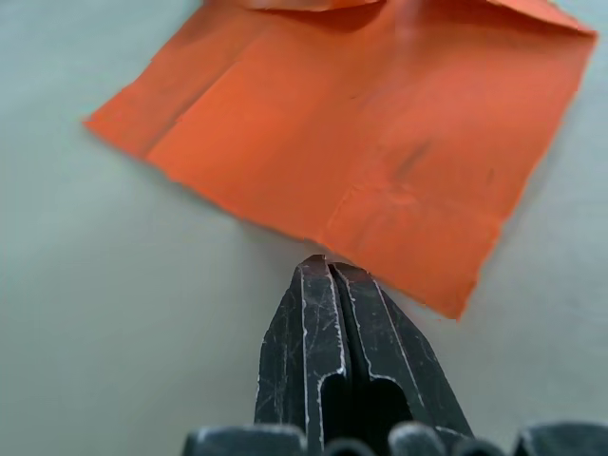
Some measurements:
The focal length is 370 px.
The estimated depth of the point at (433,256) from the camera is 9.3 cm.
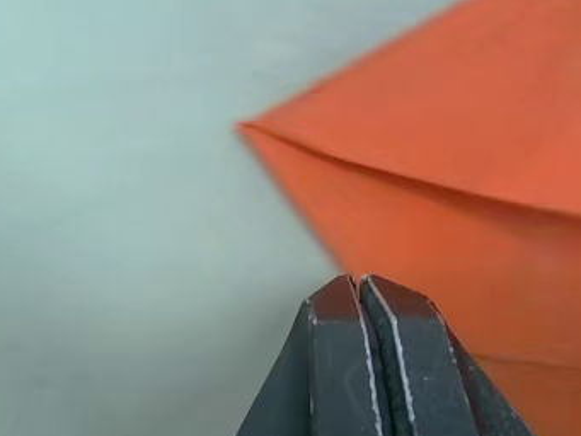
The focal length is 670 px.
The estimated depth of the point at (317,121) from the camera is 12.3 cm.
